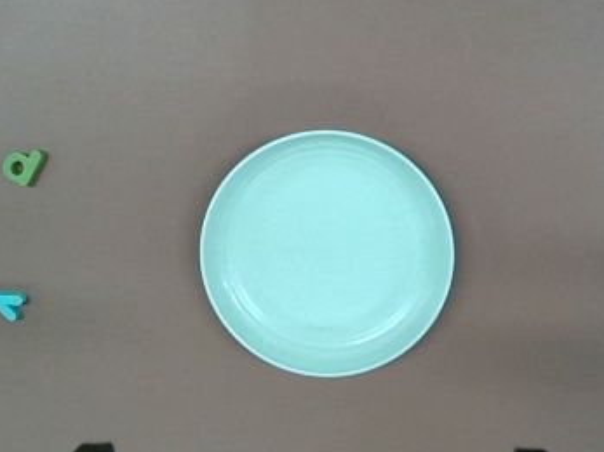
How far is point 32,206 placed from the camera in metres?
0.570

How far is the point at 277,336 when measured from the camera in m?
0.560

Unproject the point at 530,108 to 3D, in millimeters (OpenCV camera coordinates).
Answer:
(178, -92, 512)

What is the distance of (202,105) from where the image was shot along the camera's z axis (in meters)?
0.538

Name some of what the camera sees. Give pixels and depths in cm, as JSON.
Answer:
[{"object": "green plate", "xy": [326, 254], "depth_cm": 54.7}]

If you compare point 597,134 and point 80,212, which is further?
point 80,212

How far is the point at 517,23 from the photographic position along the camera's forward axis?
501 millimetres

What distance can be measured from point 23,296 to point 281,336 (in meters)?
0.219

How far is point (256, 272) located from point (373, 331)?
10.7cm

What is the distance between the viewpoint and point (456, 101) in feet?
1.696

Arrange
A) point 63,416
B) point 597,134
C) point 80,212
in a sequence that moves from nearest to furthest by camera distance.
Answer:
point 597,134
point 80,212
point 63,416

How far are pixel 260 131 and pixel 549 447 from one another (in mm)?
364

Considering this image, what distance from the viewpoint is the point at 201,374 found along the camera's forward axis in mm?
585

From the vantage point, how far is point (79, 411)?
1.981ft

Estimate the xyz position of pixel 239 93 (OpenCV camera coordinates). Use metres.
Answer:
(-0.048, -0.104, 0.533)

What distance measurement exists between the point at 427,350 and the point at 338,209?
5.58 inches

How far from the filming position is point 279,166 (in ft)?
1.742

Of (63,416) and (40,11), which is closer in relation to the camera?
(40,11)
